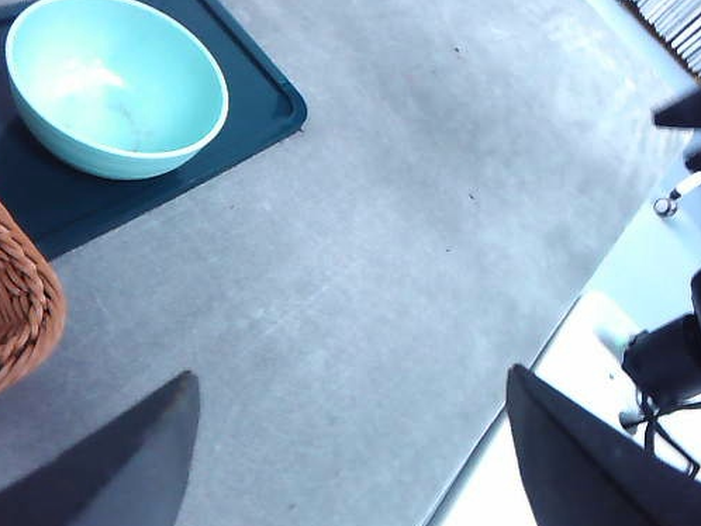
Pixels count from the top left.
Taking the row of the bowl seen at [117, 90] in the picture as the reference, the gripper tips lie below it.
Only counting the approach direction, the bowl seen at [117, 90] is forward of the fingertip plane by 327 mm.
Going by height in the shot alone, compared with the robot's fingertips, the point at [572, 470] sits lower.
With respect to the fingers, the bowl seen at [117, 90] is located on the left.
